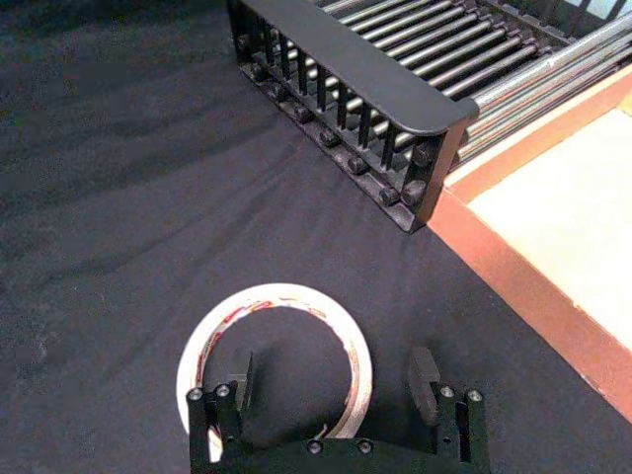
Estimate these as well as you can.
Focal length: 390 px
Determine whether the surface at (153, 116) or the white tape at pixel (281, 295) is closer to the camera.

white tape at pixel (281, 295)

Is it the case that the surface at (616, 140) is closer to the camera than the surface at (482, 445)?

no

Could you check if the surface at (56, 437) is closer to the camera than 20 inches?

yes

Compare the surface at (584, 380) with the surface at (513, 19): which one is closer to the camera?

surface at (584, 380)

From the camera, how far is the surface at (603, 421) (inches)? Digits only.

7.1

